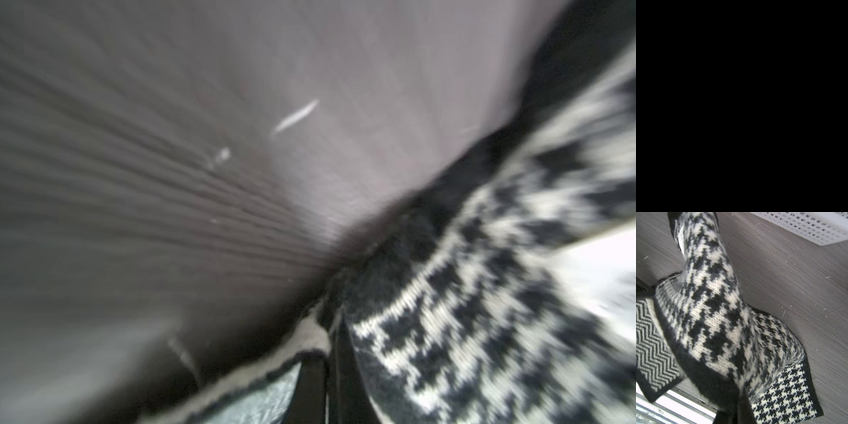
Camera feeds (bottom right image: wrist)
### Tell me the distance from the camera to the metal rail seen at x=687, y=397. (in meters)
0.274

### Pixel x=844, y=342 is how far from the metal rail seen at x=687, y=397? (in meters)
0.396

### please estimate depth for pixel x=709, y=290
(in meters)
0.087

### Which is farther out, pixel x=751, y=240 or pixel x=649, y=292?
pixel x=751, y=240

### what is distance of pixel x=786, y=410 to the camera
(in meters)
0.295

